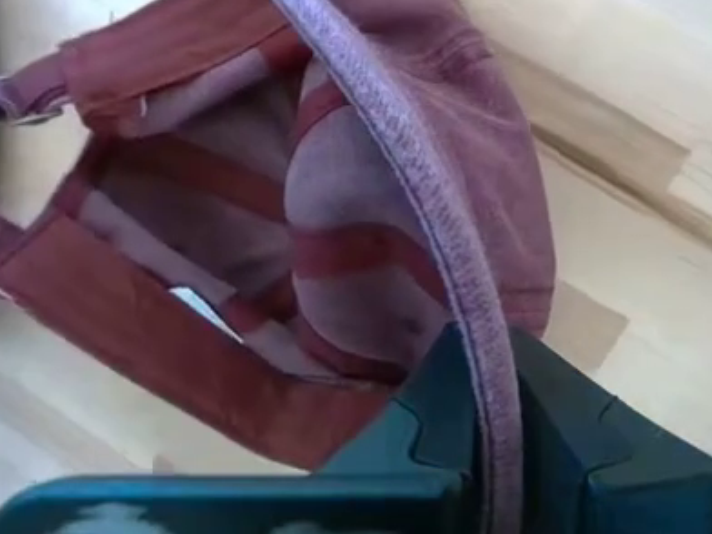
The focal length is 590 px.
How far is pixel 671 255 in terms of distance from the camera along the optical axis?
0.608ft

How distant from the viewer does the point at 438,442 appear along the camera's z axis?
2.50 inches

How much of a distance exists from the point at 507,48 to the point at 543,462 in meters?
0.157

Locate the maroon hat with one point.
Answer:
(318,204)

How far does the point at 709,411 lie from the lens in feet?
0.626

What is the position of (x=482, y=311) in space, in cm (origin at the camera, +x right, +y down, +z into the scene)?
(1.7, 0.6, 7.7)

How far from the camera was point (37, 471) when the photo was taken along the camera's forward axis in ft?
1.044

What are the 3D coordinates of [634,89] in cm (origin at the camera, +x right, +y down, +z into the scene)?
(9.0, -5.7, 17.9)

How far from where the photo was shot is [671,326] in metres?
0.190

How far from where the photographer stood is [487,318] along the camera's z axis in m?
0.078

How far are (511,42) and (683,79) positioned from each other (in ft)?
0.186

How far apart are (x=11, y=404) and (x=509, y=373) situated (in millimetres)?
304

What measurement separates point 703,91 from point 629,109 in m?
0.023

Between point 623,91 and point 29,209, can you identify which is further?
point 29,209

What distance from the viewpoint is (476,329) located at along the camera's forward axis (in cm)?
7.8

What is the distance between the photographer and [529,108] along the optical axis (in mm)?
193

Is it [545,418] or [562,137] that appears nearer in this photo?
[545,418]

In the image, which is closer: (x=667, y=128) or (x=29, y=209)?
(x=667, y=128)
